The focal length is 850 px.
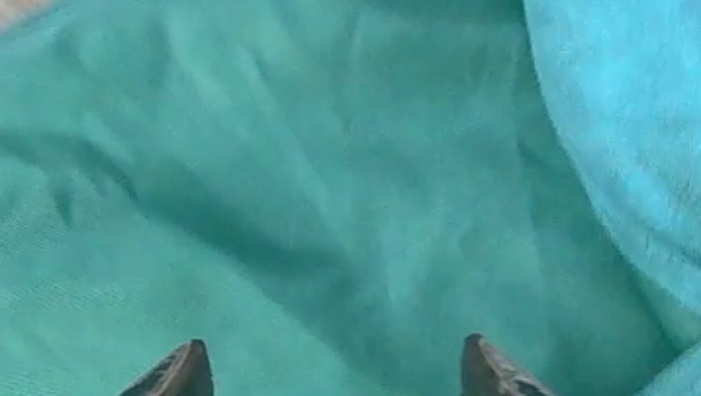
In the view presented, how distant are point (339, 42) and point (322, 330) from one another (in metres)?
0.073

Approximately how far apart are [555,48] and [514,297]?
61 millimetres

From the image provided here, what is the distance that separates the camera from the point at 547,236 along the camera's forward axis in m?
0.205

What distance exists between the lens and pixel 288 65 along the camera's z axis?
221 millimetres

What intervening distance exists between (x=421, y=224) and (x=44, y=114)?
4.06 inches

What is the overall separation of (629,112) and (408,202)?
0.057 m

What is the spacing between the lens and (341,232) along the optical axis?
8.37 inches

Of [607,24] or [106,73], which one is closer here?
[607,24]

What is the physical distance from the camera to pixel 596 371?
0.652 feet

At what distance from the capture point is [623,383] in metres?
0.198

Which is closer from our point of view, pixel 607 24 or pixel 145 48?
pixel 607 24

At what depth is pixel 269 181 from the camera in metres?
0.217

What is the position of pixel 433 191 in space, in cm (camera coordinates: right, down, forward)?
(2.1, -0.1, 21.1)

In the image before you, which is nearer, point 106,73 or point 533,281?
point 533,281

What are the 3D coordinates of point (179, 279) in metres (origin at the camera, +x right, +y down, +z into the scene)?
(-0.044, 0.021, 0.216)

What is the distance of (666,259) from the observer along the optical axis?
201mm

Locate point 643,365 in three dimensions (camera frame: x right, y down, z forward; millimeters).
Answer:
(69, 40, 198)

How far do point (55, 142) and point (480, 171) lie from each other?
0.110 metres

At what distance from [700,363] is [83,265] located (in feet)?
0.506

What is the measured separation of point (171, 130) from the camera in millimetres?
222

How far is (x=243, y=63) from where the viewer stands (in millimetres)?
222
